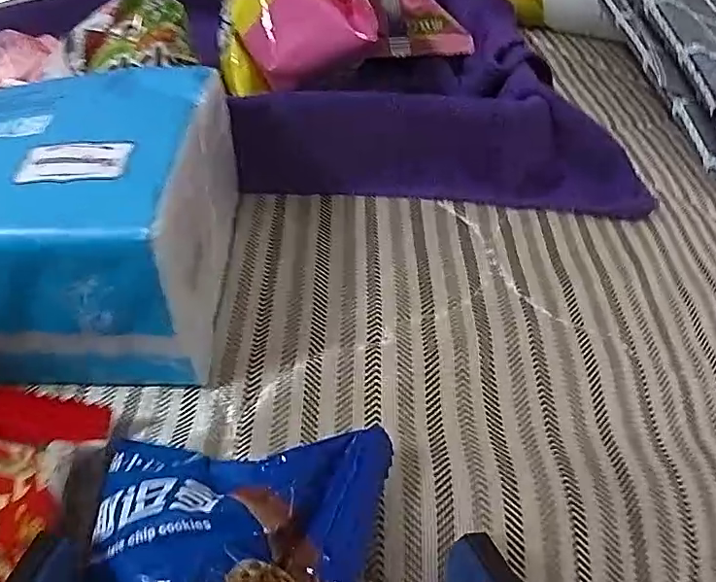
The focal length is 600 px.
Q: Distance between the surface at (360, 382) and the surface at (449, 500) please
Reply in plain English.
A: Approximately 1.6 in.
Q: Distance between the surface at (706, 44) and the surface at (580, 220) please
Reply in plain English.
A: Approximately 6.3 in.
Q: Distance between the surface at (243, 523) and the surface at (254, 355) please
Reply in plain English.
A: Approximately 2.4 in.
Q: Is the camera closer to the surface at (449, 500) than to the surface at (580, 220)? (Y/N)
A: Y.
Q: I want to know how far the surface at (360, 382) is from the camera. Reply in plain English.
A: About 6.1 in from the camera.
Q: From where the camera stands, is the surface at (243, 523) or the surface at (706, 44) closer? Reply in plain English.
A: The surface at (243, 523) is nearer the lens.
